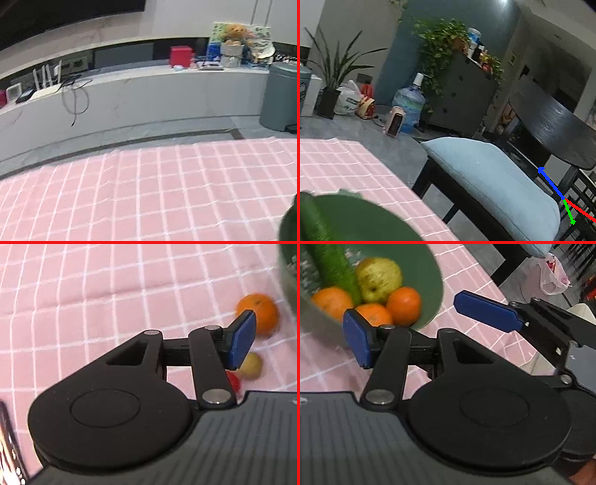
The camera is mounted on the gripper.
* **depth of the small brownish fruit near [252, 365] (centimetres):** 23.7
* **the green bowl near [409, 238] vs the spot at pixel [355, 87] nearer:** green bowl near [409, 238]
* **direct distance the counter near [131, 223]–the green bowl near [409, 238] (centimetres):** 37.7
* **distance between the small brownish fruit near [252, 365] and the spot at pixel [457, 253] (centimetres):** 43.0
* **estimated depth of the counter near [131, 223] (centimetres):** 33.3
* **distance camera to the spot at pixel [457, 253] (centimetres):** 47.1
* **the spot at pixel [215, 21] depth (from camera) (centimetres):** 122.8
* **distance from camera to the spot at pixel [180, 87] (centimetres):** 126.6
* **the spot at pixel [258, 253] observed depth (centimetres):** 35.3
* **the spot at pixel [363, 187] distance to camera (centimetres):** 53.7
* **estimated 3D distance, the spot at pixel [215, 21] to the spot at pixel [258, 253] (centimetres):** 173.1
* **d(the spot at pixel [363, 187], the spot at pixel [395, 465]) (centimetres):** 53.7
